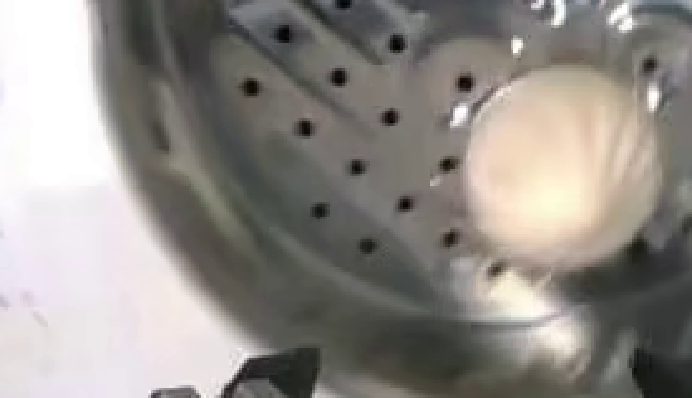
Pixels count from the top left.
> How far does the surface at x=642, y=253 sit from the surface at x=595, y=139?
roughly 8.2 cm
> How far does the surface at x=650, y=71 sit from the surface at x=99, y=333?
roughly 35.4 cm
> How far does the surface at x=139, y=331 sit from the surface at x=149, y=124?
roughly 29.7 cm
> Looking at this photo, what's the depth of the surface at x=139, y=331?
roughly 50.9 cm
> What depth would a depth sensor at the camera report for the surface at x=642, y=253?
roughly 33.3 cm
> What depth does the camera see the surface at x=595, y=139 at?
roughly 27.5 cm
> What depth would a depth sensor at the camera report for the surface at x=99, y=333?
roughly 50.8 cm
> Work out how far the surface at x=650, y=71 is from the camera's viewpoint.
roughly 30.5 cm
